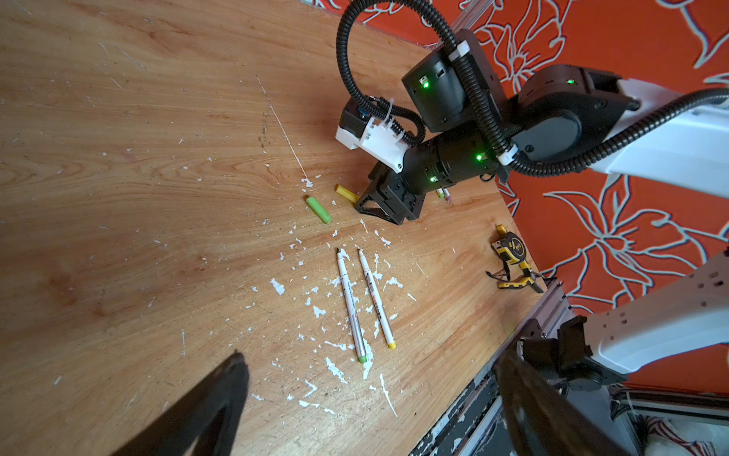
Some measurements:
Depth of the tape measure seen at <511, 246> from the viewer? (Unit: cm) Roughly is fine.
Approximately 56 centimeters.
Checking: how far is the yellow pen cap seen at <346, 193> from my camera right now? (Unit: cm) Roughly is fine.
Approximately 39 centimeters.
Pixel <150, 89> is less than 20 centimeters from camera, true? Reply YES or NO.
NO.
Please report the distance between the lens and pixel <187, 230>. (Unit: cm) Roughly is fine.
Approximately 26 centimeters.
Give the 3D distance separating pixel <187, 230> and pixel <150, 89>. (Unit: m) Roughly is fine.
Approximately 0.16 meters.
